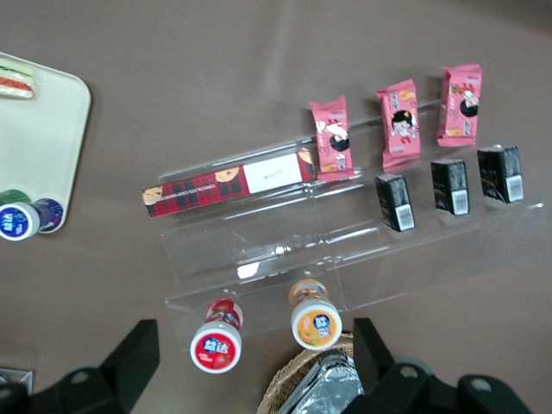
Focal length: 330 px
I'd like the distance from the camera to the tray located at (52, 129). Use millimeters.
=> 538 millimeters
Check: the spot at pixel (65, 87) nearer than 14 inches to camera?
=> no
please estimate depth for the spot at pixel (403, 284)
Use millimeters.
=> 605 millimeters
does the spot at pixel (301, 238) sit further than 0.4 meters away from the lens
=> yes
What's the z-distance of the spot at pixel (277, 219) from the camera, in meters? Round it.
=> 0.58 meters
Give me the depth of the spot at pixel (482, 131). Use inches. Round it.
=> 22 inches
